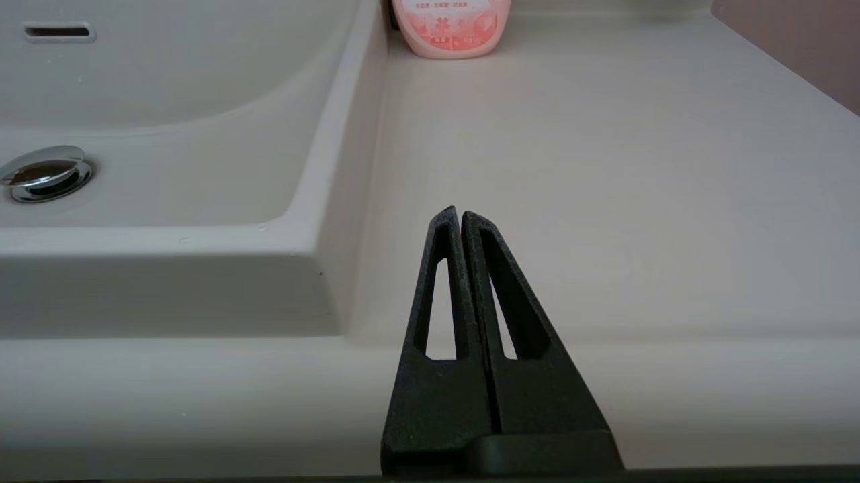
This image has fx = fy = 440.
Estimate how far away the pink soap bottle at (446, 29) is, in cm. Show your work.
Actual size ≈ 9.2 cm
Opposite edges: (401, 29), (502, 29)
Size in the image = 502 - 401 = 101 px
Distance from the camera = focal length · actual size / size in the image = 440 · 9.2 / 101 = 40.1 cm
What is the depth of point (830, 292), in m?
0.220
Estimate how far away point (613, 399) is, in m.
0.178
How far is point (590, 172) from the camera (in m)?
0.286
